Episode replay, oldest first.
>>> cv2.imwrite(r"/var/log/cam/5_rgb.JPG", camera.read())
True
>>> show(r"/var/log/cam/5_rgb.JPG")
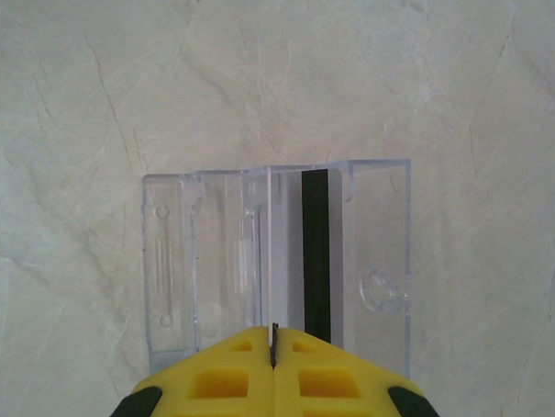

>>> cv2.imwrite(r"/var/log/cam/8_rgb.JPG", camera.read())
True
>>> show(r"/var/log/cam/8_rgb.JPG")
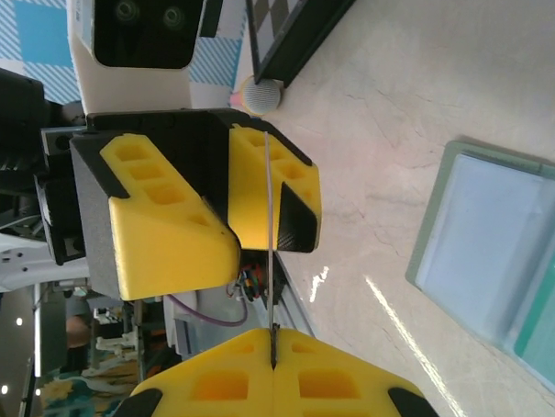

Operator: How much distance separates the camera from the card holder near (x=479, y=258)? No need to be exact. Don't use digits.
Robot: Twenty-one centimetres
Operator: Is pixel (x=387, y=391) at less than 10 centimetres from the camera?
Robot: Yes
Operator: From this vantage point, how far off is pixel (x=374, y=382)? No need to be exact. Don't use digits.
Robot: Six centimetres
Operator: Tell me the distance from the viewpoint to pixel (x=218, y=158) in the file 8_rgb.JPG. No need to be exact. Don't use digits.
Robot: Seventeen centimetres
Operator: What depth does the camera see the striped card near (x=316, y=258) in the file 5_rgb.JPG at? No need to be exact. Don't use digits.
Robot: Thirteen centimetres
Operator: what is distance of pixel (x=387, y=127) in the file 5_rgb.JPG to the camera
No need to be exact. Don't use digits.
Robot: Twenty-three centimetres
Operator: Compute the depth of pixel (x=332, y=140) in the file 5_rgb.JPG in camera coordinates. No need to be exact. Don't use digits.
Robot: Twenty-three centimetres
